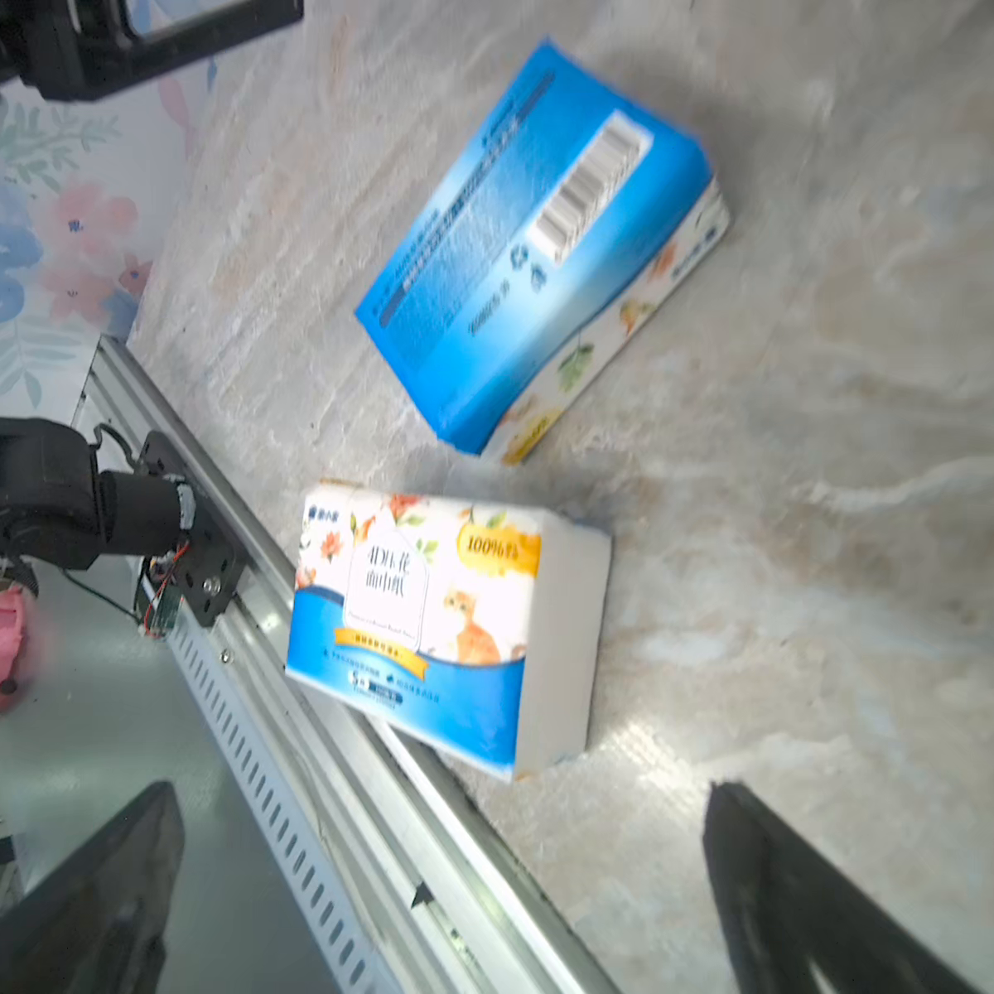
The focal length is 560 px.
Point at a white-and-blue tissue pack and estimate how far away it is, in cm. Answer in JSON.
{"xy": [576, 212], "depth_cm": 21.4}
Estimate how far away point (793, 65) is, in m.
0.235
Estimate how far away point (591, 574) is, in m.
0.239
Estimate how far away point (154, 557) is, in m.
0.460
